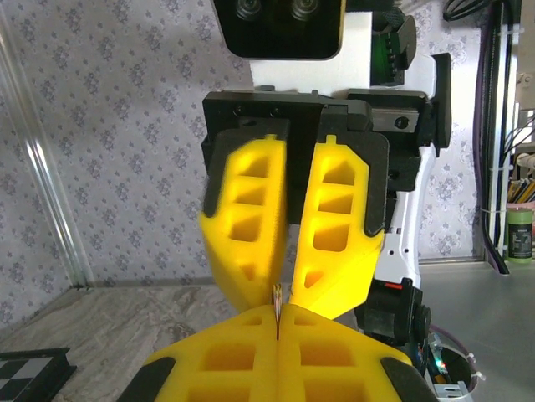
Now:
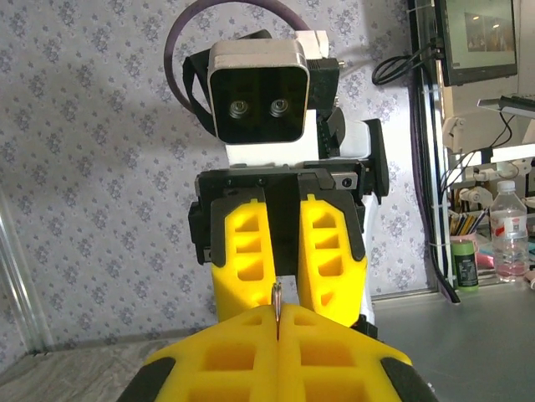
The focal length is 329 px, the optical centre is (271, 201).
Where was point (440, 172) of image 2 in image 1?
[507, 131]
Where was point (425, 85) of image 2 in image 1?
[503, 25]
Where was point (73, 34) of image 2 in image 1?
out of view
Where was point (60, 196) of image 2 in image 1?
[98, 138]
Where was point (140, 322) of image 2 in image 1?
[174, 267]
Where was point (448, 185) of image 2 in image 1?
[514, 145]
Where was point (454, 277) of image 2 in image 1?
[505, 247]
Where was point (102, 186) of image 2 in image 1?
[139, 130]
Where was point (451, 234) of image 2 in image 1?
[508, 201]
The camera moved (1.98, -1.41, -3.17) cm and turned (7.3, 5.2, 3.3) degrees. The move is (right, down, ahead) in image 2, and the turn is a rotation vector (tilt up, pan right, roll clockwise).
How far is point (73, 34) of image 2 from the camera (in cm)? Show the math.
In image 1: out of view, so can't triangulate
Depth by eye ≈ 71.5 cm
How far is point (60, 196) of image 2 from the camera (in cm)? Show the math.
In image 1: (98, 138)
Lens distortion: small
Without the rotation = (98, 138) rotated by (-7.3, -5.2, -3.3) degrees = (58, 190)
Shift in y = 190 - 196 = -6 px, too small to triangulate
Depth by eye ≈ 78.6 cm
